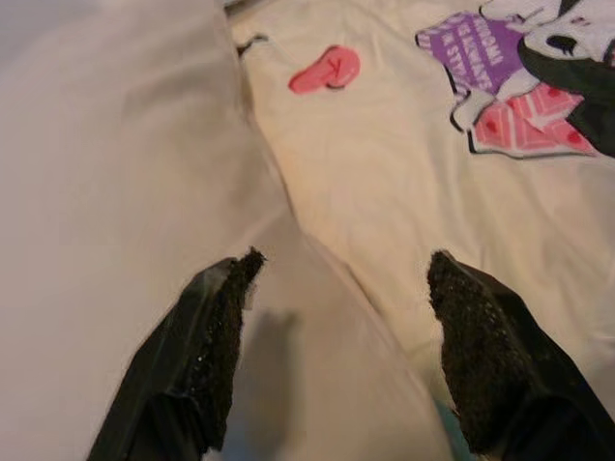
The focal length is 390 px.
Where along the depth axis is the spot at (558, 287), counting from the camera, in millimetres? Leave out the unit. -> 225
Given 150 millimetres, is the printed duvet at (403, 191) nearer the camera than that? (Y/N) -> N.
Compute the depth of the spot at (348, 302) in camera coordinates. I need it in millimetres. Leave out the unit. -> 171
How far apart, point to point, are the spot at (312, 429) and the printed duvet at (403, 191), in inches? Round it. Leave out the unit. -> 7
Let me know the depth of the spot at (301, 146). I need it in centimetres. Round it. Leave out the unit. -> 31
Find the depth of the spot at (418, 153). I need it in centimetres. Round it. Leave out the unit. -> 27
